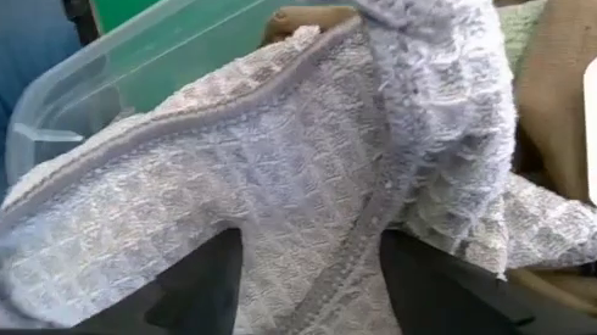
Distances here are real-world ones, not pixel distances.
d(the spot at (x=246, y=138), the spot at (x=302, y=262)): 39 millimetres
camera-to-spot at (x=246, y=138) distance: 102 millimetres
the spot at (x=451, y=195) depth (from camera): 91 millimetres
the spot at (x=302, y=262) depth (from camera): 112 millimetres
